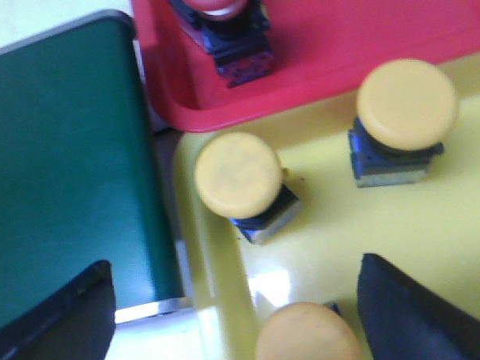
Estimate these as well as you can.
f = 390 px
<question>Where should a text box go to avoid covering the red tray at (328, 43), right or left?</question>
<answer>left</answer>
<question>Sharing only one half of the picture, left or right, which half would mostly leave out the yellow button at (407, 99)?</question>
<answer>left</answer>
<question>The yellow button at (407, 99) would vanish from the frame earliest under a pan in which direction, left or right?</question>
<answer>left</answer>
